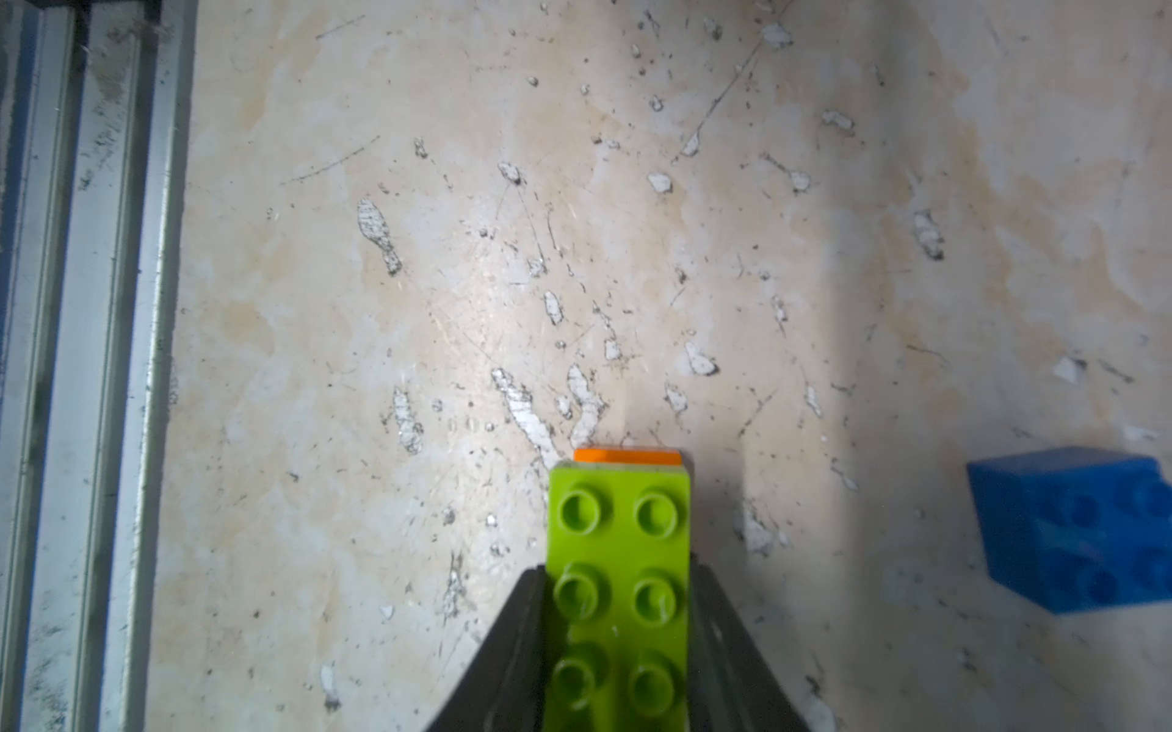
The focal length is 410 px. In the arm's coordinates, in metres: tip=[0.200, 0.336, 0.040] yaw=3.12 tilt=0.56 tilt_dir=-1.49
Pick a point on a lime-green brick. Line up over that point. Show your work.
Lime-green brick: at (617, 508)
Spot straight below the gripper: (604, 591)
Error right in the image ≈ 0.004 m
Error up in the image ≈ 0.020 m
Image right, in the arm's axes = (cos(yaw), sin(yaw)) = (cos(3.12), sin(3.12)) = (-1.000, 0.022)
Image up, in the arm's axes = (-sin(yaw), cos(yaw)) = (-0.022, -1.000)
Move = error right × image right + error up × image up = 0.004 × (-1.000, 0.022) + 0.020 × (-0.022, -1.000) = (-0.004, -0.020) m
Goal = tip + move = (0.200, 0.336) + (-0.004, -0.020) = (0.196, 0.316) m
Length of the move = √((-0.004)² + (-0.020)²) = 0.02040 m
Lined up already (within 0.02 m)? 0.02040 ≥ 0.02, so no
